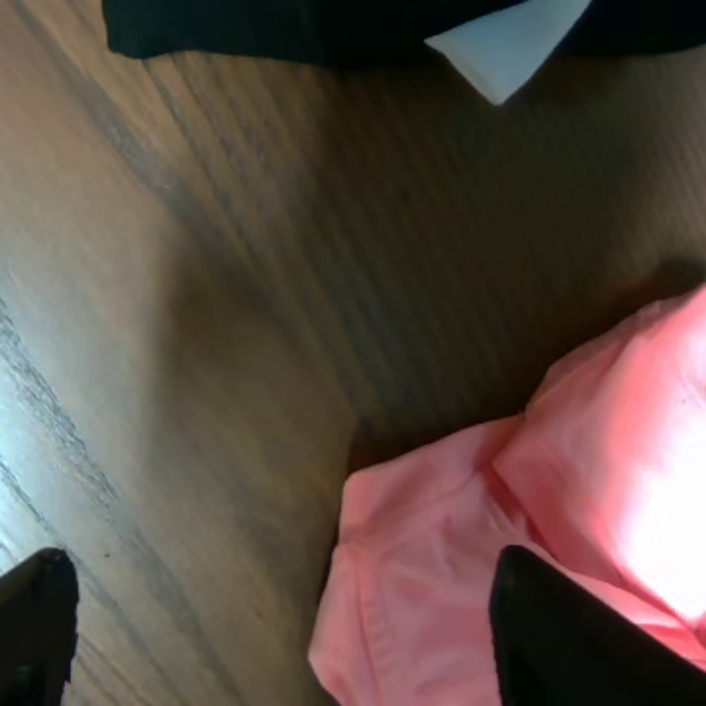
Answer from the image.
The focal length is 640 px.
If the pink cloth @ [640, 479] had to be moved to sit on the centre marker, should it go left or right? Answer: left
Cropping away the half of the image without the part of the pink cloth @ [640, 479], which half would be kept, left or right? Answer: right
